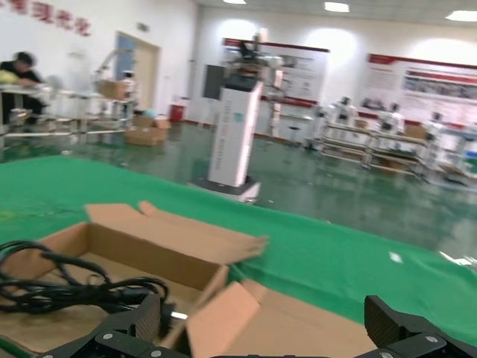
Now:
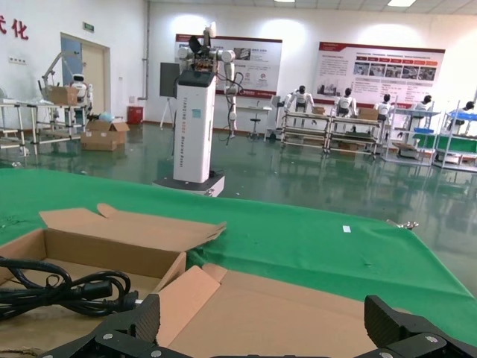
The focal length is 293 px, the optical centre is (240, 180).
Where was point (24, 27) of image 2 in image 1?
[85, 24]
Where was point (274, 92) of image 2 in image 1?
[316, 102]
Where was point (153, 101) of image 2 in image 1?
[195, 102]
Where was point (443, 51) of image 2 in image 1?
out of view
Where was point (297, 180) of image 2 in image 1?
[331, 194]
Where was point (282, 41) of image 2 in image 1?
[330, 51]
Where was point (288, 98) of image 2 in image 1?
[330, 108]
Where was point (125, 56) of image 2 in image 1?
[174, 56]
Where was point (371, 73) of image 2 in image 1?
[422, 89]
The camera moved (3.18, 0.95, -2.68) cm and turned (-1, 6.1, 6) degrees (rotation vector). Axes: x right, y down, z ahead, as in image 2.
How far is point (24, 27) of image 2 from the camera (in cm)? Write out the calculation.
In image 1: (85, 24)
Lens distortion: small
With the camera's turn undone = (85, 24) rotated by (1, -6.1, -6) degrees = (23, 26)
Disparity in x = 23 - 24 = -1 px, too small to triangulate
Depth ≈ 451.8 cm
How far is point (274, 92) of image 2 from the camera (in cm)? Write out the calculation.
In image 1: (316, 102)
Lens distortion: small
With the camera's turn undone = (316, 102) rotated by (1, -6.1, -6) degrees = (275, 92)
Disparity in x = 275 - 274 = 1 px, too small to triangulate
Depth ≈ 652.8 cm
